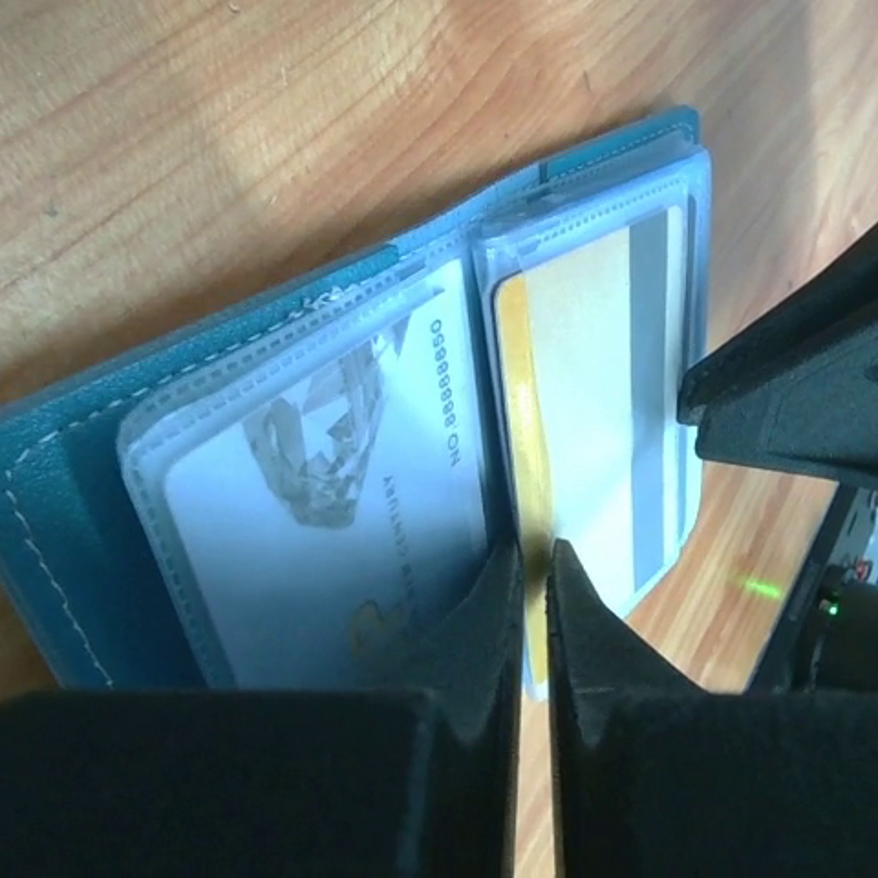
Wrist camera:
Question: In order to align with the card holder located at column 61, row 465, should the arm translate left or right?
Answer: Left.

